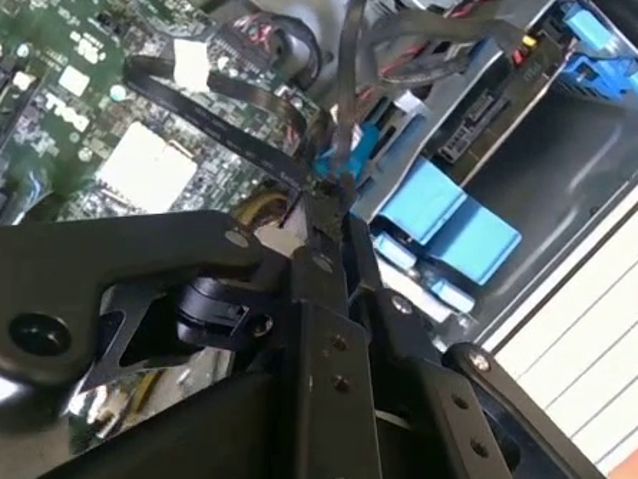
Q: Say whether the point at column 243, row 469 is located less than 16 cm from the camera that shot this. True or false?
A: True
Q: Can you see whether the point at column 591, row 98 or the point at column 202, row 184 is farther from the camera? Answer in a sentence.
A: The point at column 202, row 184 is further.
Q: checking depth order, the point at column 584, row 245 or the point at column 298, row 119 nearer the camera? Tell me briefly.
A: the point at column 584, row 245
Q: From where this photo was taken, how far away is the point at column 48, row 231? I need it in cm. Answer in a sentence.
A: That's 8.5 cm.
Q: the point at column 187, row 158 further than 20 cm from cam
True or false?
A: True
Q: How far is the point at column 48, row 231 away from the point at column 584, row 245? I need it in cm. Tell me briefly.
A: Straight line: 19.1 cm.
